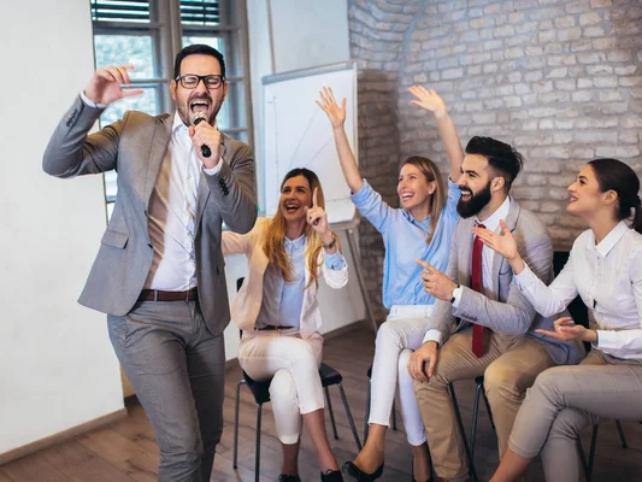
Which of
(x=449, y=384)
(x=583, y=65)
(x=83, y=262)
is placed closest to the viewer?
(x=449, y=384)

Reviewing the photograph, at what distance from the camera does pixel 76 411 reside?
3.70 metres

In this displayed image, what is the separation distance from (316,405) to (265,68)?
2.59m

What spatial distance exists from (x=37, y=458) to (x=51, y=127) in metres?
1.55

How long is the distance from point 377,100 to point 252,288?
107 inches

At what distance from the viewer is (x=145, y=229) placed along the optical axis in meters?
2.14

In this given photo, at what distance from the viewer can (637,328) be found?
2509mm

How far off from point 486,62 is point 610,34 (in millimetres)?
856

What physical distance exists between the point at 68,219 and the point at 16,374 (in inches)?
29.8

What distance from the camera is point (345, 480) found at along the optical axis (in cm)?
314

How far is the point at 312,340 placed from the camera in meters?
3.13

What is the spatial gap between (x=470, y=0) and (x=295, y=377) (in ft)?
10.4

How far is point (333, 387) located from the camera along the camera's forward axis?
4230 mm

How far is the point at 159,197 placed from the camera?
2227 millimetres

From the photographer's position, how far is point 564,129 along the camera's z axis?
4.55m

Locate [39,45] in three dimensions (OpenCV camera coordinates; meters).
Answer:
(-1.30, -0.90, 3.43)

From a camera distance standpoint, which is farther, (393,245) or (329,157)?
(329,157)

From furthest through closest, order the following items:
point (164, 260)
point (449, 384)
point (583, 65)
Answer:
point (583, 65)
point (449, 384)
point (164, 260)

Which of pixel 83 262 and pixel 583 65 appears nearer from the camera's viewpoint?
pixel 83 262

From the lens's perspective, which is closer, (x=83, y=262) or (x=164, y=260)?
(x=164, y=260)

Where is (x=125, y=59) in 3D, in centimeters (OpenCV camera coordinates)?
(-113, -105, 429)

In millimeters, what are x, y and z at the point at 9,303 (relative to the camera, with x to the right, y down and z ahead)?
(-1427, 284, 3398)

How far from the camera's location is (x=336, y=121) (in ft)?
11.3
